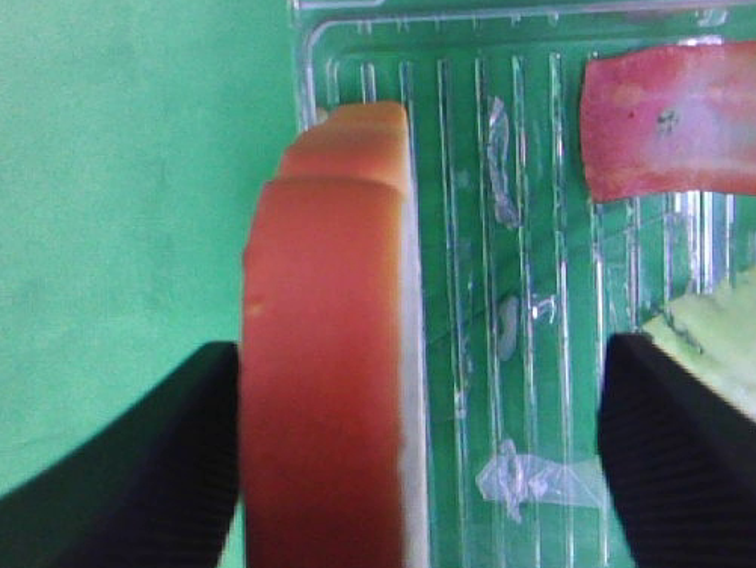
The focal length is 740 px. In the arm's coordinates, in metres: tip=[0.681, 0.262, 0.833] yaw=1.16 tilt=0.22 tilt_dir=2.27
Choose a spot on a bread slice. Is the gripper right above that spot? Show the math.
Bread slice: at (325, 364)
Spot straight below the gripper: (379, 246)
Offset right in the image ≈ -0.015 m
Offset up in the image ≈ 0.016 m, ignoring height (the point only appears below the landing spot because of the viewpoint)
Image right, in the arm's axes = (cos(yaw), sin(yaw)) = (cos(1.16), sin(1.16)) = (0.399, 0.917)
Image up, in the arm's axes = (-sin(yaw), cos(yaw)) = (-0.917, 0.399)
Move = offset right × image right + offset up × image up = -0.015 × (0.399, 0.917) + 0.016 × (-0.917, 0.399) = (-0.021, -0.007) m
Goal = tip + move = (0.681, 0.262) + (-0.021, -0.007) = (0.660, 0.255) m
Length of the move = √((-0.021)² + (-0.007)²) = 0.022 m
Lined up (within 0.02 m)? 0.022 ≥ 0.02, so no
